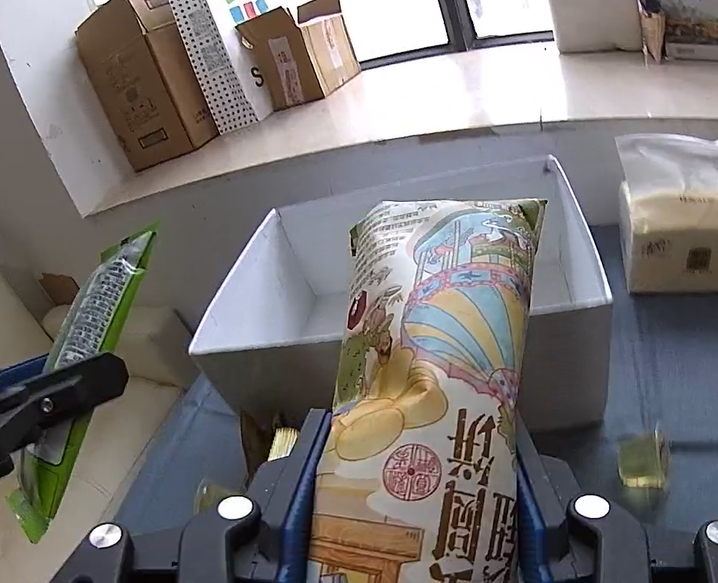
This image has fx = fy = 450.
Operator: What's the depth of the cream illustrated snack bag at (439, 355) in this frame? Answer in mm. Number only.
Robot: 90
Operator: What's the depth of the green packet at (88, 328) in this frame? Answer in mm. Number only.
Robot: 164
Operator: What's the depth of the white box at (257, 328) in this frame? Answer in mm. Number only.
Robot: 404
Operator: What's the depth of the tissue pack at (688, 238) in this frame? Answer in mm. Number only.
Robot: 306
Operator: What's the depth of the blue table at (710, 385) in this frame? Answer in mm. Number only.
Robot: 263
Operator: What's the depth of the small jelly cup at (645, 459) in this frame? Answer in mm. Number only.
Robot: 226
